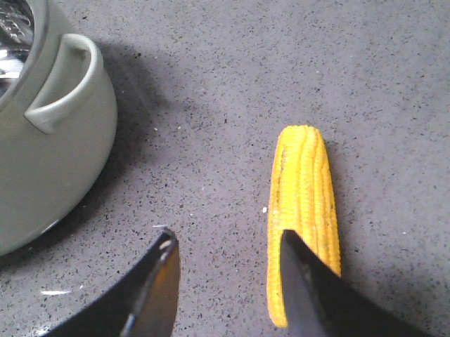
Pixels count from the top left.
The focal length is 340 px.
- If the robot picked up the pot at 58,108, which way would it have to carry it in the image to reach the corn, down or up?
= down
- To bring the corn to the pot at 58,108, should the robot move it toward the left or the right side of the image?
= left
